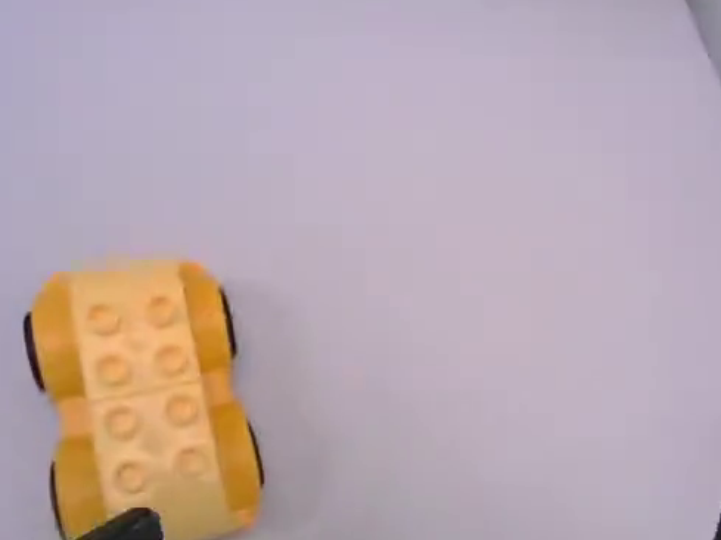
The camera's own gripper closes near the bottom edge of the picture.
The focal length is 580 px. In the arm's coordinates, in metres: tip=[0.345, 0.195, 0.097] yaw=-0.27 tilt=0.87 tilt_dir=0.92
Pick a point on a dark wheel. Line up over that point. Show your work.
Dark wheel: at (28, 325)
Spot straight below the gripper: (295, 533)
Error right in the picture ≈ -0.091 m
Error up in the picture ≈ 0.061 m
Picture right, in the arm's axes = (cos(yaw), sin(yaw)) = (cos(-0.27), sin(-0.27)) = (0.964, -0.267)
Picture up, in the arm's axes = (-sin(yaw), cos(yaw)) = (0.267, 0.964)
Move = error right × picture right + error up × picture up = -0.091 × (0.964, -0.267) + 0.061 × (0.267, 0.964) = (-0.071, 0.083) m
New position = tip + move = (0.345, 0.195) + (-0.071, 0.083) = (0.274, 0.278) m
Length of the move = √((-0.071)² + 0.083²) = 0.109 m
Lined up already (within 0.02 m)? 0.109 ≥ 0.02, so no
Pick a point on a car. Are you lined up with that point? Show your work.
Car: at (130, 341)
Spot straight below the gripper: (295, 533)
Error right in the picture ≈ -0.060 m
Error up in the picture ≈ 0.056 m
Picture right, in the arm's axes = (cos(yaw), sin(yaw)) = (cos(-0.27), sin(-0.27)) = (0.964, -0.267)
Picture up, in the arm's axes = (-sin(yaw), cos(yaw)) = (0.267, 0.964)
Move = error right × picture right + error up × picture up = -0.060 × (0.964, -0.267) + 0.056 × (0.267, 0.964) = (-0.043, 0.070) m
New position = tip + move = (0.345, 0.195) + (-0.043, 0.070) = (0.302, 0.265) m
Length of the move = √((-0.043)² + 0.070²) = 0.082 m
Lined up (within 0.02 m)? 0.082 ≥ 0.02, so no
